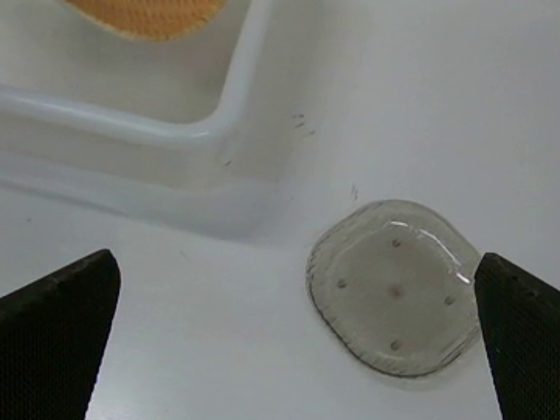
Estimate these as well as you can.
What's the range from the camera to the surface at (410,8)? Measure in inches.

It's roughly 26.6 in from the lens.

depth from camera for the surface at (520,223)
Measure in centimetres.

Roughly 54.3 cm.

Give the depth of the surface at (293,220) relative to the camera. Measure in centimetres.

53.0 cm.

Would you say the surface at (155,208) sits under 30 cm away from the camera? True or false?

false

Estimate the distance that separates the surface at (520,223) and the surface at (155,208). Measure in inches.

Estimated: 12.8 in.

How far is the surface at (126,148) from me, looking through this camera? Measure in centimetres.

I'd say 47.9 cm.

